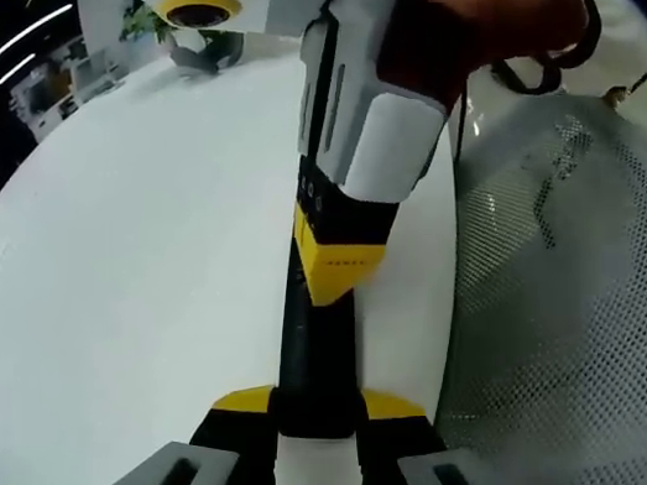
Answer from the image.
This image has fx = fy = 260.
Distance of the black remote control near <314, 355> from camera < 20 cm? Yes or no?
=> yes
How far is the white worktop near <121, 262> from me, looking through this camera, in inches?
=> The camera is 6.4 in from the white worktop near <121, 262>.
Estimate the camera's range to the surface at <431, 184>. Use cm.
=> About 21.0 cm.
